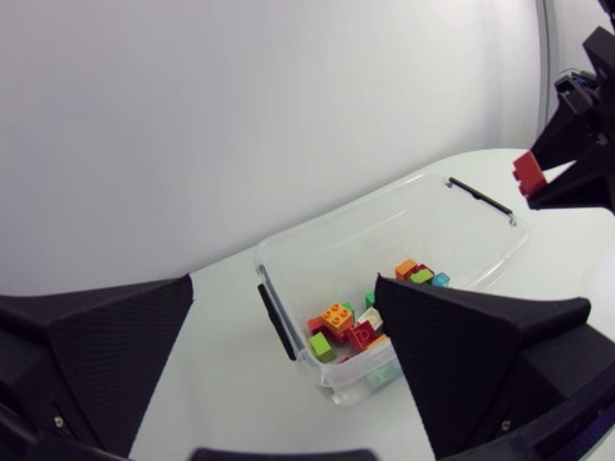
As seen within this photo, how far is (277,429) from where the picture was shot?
0.307 m

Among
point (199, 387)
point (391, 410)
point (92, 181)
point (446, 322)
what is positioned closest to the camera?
point (446, 322)

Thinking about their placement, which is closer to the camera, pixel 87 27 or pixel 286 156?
pixel 87 27

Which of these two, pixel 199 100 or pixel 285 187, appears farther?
pixel 285 187

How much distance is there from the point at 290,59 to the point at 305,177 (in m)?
0.250

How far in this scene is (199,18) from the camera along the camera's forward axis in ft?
1.181

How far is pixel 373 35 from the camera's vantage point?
20.35 inches

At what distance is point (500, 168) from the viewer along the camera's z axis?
2.258 ft

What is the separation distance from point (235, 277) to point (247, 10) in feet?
1.641

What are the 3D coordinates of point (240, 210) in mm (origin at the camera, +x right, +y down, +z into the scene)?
(-137, -40, 581)

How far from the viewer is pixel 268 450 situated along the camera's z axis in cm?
28.4

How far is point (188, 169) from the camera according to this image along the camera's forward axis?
0.489 meters

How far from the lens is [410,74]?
24.10 inches

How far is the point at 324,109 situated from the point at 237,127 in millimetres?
185

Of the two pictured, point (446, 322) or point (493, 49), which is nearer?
point (446, 322)

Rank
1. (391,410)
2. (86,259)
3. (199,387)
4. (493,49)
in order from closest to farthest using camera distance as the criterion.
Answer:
(391,410), (199,387), (86,259), (493,49)

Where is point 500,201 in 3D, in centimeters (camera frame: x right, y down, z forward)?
(46.0, -5.8, 57.9)

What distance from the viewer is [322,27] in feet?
1.519

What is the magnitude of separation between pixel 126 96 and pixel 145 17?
14.0 cm

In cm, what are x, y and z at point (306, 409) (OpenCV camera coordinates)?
(0.4, 23.2, 32.7)

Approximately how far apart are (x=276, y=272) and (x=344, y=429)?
220 millimetres

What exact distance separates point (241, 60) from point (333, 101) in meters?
0.212

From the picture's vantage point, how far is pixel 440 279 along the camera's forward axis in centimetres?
41.2
